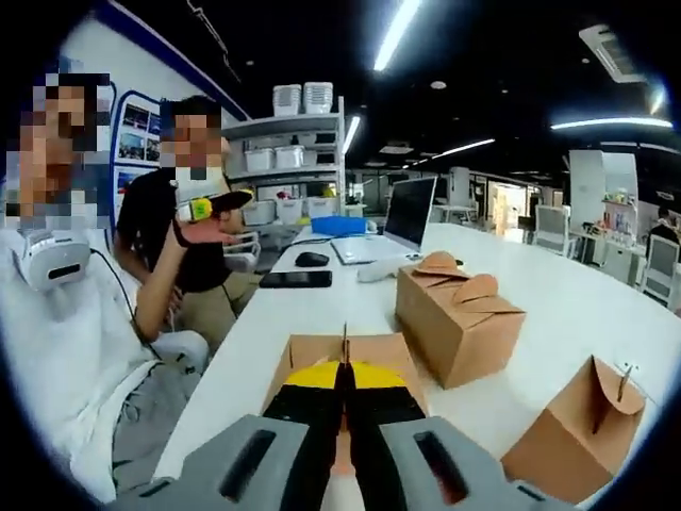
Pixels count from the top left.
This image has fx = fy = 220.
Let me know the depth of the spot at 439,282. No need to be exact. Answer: 27 centimetres.
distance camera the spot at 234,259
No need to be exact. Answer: 108 centimetres.
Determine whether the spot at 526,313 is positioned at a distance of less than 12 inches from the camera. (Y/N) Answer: Y.
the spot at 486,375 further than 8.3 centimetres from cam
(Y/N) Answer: Y.
